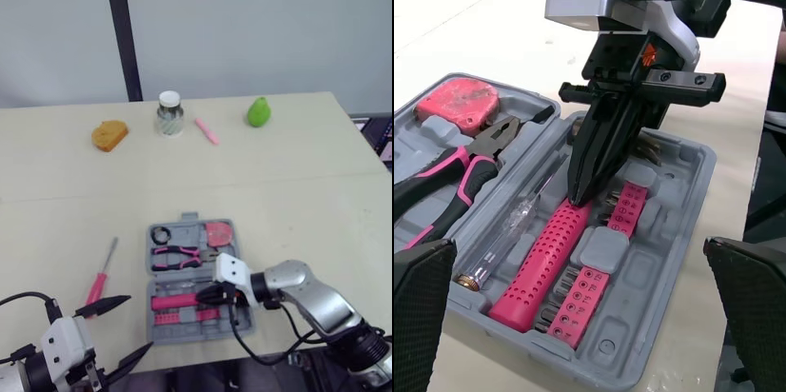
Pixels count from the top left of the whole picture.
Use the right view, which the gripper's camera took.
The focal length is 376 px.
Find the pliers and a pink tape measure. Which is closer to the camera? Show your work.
Pliers: pixel (430, 186), depth ≈ 25.7 cm
Pink tape measure: pixel (461, 102), depth ≈ 31.5 cm
Compare the depths: 25.7 < 31.5
Answer: pliers
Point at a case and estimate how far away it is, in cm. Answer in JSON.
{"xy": [679, 223], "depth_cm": 23.7}
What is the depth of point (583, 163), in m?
0.234
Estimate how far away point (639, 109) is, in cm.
22.5
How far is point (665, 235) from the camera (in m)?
0.238
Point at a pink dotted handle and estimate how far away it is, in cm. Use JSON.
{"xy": [540, 270], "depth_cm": 21.0}
